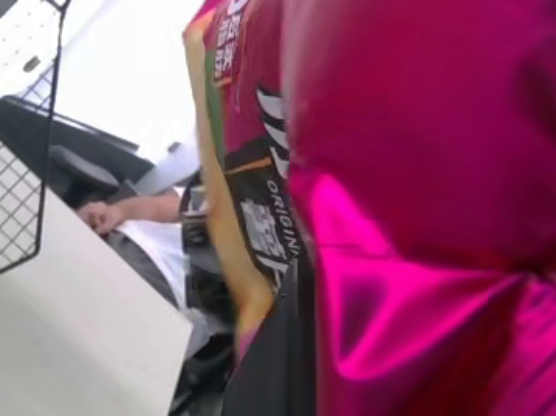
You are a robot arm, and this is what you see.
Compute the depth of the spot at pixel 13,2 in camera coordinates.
645 mm
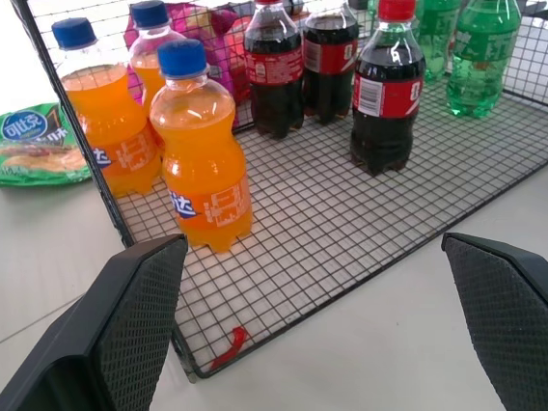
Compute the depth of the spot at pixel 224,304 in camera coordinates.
275 mm
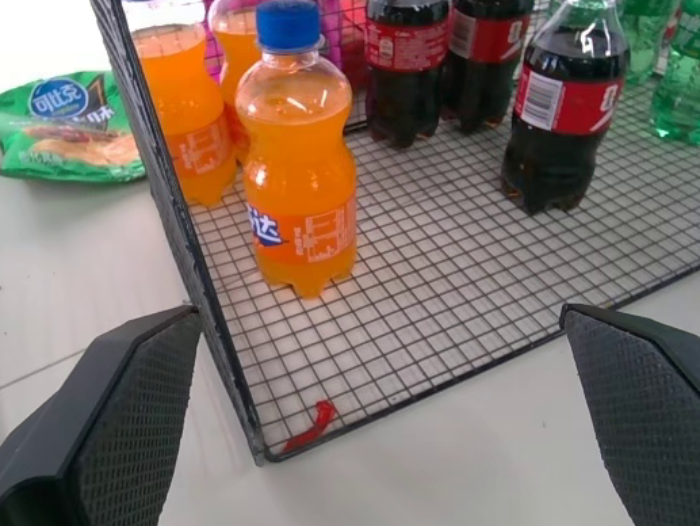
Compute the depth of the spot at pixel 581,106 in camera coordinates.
322 mm
